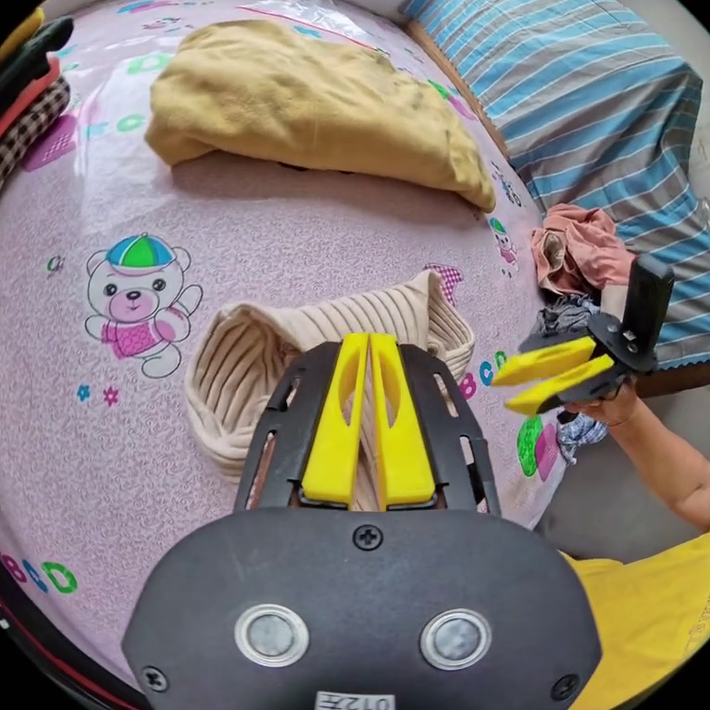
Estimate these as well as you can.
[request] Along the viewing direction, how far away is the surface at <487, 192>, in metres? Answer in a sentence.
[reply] Relative to the camera, the surface at <487, 192> sits at a depth of 0.443 m.
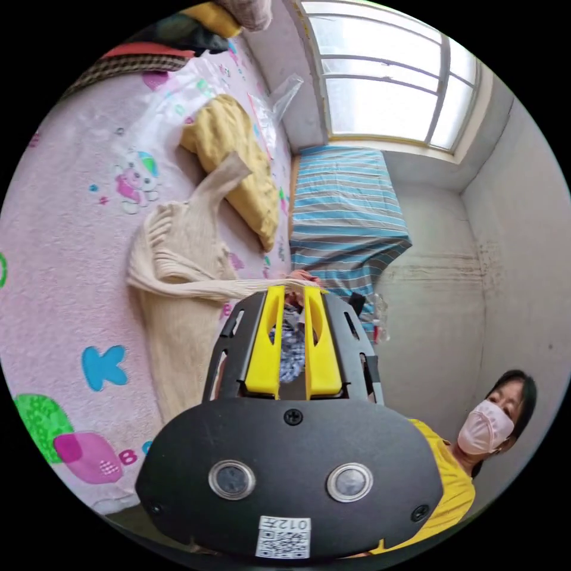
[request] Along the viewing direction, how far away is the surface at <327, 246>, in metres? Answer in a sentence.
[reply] Relative to the camera, the surface at <327, 246> sits at a depth of 1.345 m.
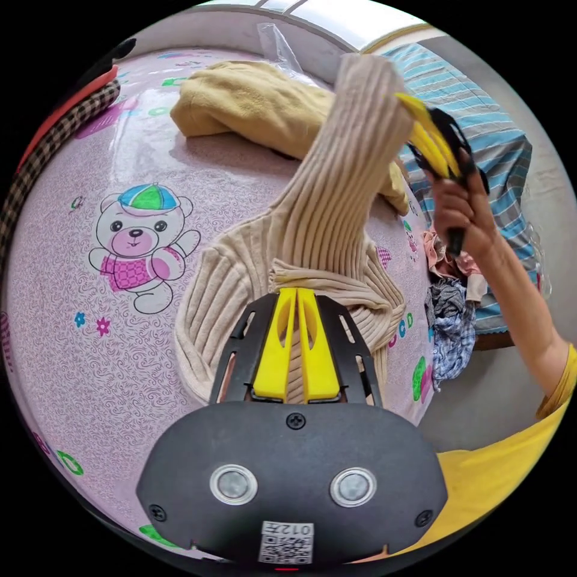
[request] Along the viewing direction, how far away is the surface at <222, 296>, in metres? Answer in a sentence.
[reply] Relative to the camera, the surface at <222, 296> sits at a depth of 0.144 m.
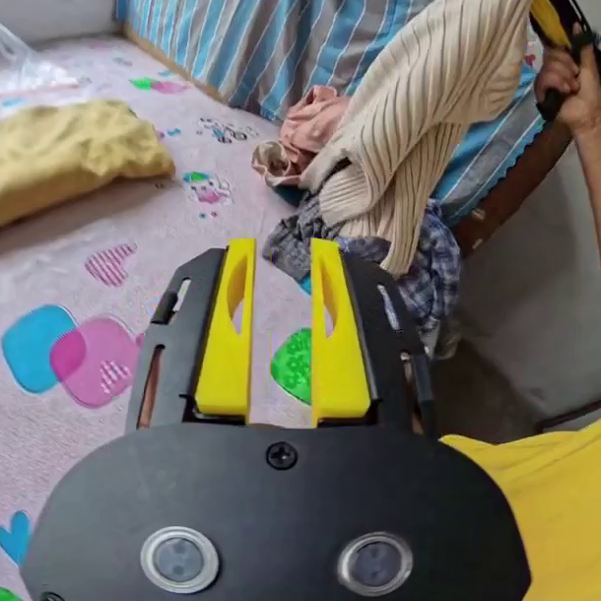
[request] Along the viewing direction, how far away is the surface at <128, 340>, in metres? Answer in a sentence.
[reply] Relative to the camera, the surface at <128, 340> sits at a depth of 0.398 m.
